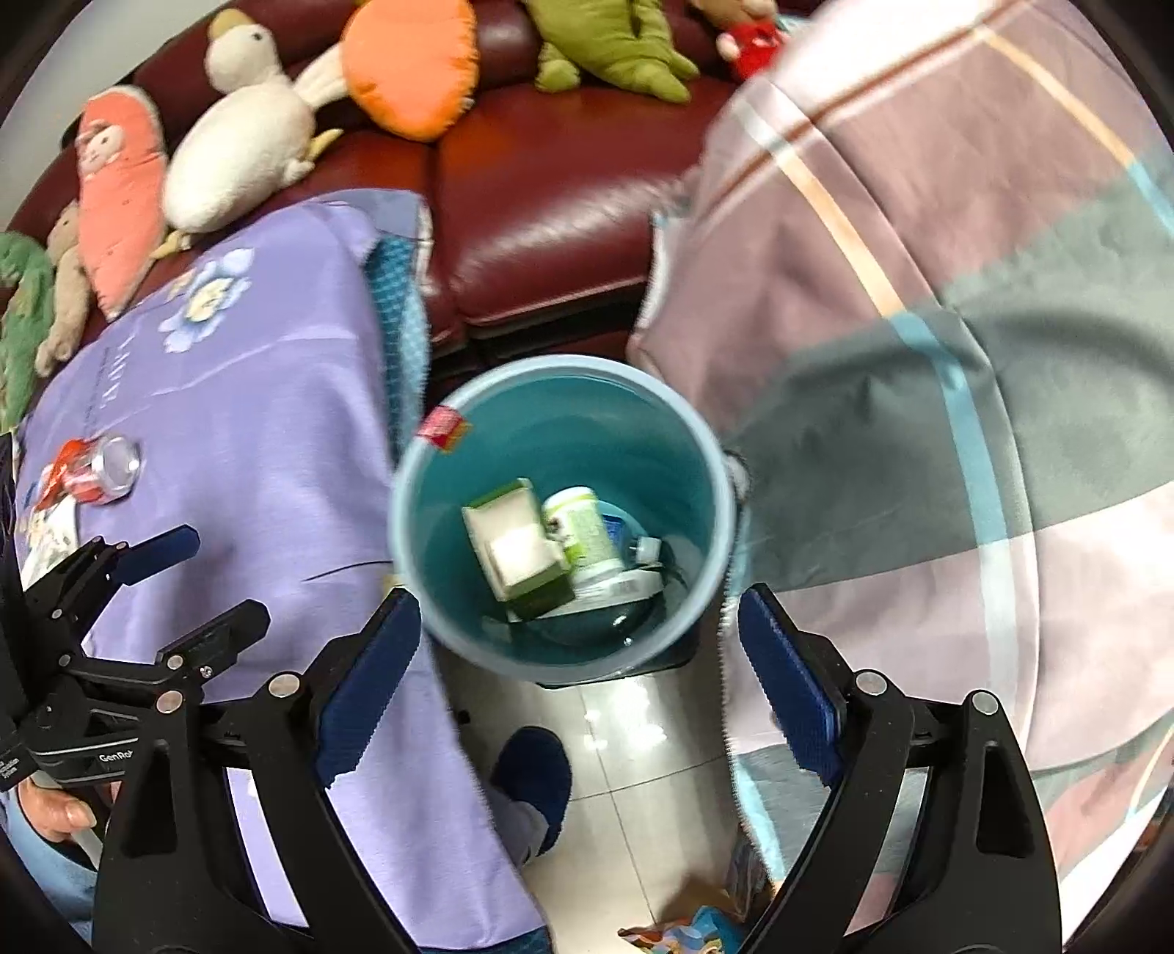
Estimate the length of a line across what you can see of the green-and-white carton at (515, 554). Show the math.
True size ≈ 6.4 cm
Endpoints: (483, 570), (552, 537)
Size in pixels = √((552 − 483)² + (570 − 537)²) = 76 px
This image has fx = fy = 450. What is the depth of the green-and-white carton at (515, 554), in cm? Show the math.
Distance from the camera = focal length × true size / size in pixels = 450 × 6.4 / 76 = 37.9 cm
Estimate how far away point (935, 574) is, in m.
0.151
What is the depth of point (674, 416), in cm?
31.8
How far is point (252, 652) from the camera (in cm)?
20.2
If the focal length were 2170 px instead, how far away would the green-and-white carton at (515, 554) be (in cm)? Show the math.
Distance from the camera = focal length × true size / size in pixels = 2170 × 6.4 / 76 = 182.7 cm
